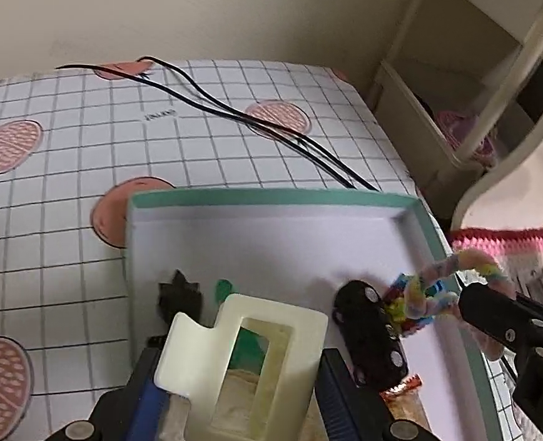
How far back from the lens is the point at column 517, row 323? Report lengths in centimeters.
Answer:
12.7 cm
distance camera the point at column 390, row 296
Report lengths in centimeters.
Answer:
24.7 cm
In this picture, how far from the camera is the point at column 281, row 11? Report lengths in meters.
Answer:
0.434 m
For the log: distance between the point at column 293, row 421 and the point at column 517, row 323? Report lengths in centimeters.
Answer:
9.8 cm
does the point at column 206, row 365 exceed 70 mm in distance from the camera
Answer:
yes
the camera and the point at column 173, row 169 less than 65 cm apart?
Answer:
yes
